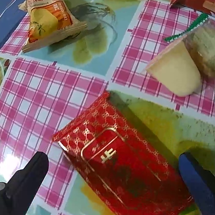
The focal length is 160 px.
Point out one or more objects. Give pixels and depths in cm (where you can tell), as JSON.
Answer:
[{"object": "orange packet", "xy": [48, 16], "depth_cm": 13.1}, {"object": "jelly cup", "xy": [177, 69], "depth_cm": 9.7}, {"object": "clear-wrapped cake", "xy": [212, 53]}]

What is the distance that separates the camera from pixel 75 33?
15.7cm

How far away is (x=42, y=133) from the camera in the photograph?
0.134m

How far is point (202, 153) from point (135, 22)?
0.145 meters

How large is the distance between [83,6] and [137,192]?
0.210 m

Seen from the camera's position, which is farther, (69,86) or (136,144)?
(69,86)

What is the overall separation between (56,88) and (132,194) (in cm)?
11.3

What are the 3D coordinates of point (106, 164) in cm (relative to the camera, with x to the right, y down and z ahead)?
(-0.1, 4.1, 10.8)

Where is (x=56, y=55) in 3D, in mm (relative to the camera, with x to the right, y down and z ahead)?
(-55, -55, 153)

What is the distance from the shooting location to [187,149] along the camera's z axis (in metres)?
0.112

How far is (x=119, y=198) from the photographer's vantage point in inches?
3.90

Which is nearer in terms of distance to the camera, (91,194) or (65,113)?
(91,194)

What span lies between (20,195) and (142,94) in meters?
0.114

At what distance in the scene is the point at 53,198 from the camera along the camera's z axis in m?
0.116

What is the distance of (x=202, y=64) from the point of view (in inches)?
4.42

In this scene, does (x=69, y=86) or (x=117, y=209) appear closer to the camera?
(x=117, y=209)

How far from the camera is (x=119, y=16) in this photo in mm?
156

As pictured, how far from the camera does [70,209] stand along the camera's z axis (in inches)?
4.38
